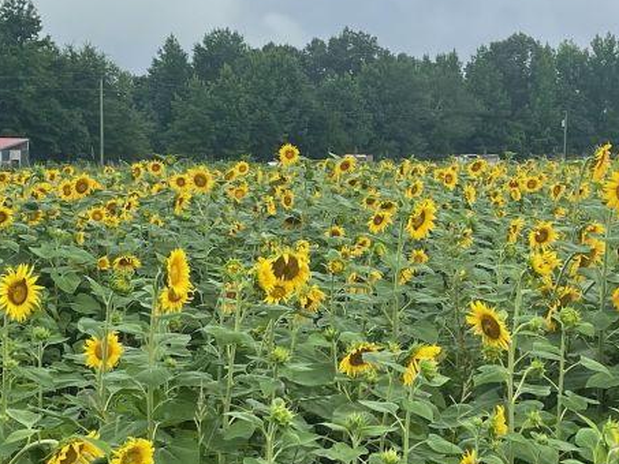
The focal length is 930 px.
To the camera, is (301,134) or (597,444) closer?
(597,444)

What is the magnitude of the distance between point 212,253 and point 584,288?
2.10 metres

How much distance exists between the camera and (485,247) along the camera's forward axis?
4920mm

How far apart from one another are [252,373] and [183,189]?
3019 millimetres

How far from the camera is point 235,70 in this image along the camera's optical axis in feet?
218

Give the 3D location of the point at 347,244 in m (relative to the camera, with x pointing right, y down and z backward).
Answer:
(0.19, 0.06, -4.51)

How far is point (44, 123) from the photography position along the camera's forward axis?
173 feet

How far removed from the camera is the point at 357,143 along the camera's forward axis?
57.5 meters

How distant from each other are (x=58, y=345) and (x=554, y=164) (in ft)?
21.2

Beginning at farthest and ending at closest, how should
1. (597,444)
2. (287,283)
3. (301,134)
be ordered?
(301,134), (287,283), (597,444)

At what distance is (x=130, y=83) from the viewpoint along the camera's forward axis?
6745 centimetres

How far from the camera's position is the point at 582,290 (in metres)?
3.48

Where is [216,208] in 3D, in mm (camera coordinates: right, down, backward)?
(-598, -155, -6094)

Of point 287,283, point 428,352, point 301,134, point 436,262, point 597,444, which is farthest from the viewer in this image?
point 301,134

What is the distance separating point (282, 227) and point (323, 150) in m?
52.0

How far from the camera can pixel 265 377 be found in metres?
2.59

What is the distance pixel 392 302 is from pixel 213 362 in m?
1.02

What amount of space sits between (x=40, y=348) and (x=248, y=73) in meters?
54.7

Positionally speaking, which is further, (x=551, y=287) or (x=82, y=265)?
(x=82, y=265)

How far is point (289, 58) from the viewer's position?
5821 cm

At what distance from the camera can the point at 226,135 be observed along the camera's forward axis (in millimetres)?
51707

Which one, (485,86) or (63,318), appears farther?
(485,86)

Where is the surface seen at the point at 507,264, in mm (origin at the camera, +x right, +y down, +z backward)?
(721, 117, -3351)
